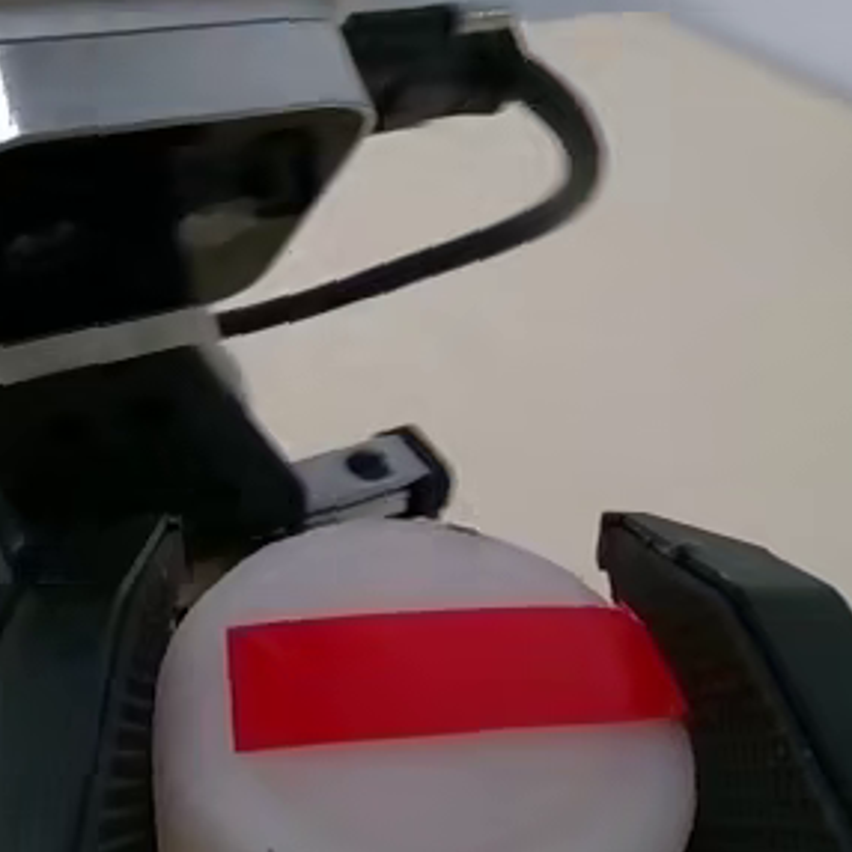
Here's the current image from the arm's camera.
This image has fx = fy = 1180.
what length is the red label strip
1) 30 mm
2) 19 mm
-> 1
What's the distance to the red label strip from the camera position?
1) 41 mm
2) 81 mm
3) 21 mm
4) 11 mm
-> 2
